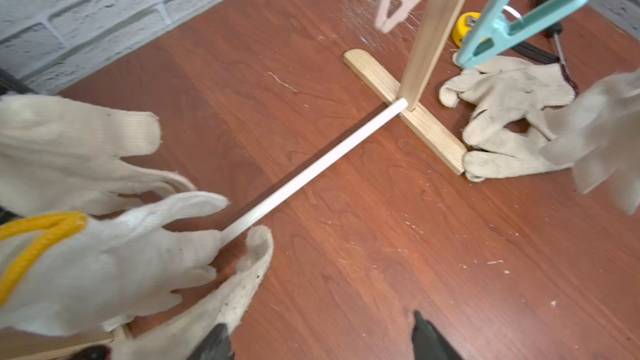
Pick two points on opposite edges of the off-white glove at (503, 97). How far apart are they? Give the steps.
True size: about 18.3 cm
Opposite edges: (448, 106), (572, 88)
Size in pixels = sqrt((572 - 448)^2 + (106 - 88)^2) = 125 px
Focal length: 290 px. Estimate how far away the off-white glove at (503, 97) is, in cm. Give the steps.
Distance = focal length * true size / size in pixels = 290 * 18.3 / 125 = 42.5 cm
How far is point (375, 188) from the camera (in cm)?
36.7
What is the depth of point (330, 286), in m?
0.33
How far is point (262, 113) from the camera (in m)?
0.40
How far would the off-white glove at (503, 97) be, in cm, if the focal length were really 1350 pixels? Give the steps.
Distance = focal length * true size / size in pixels = 1350 * 18.3 / 125 = 197.6 cm
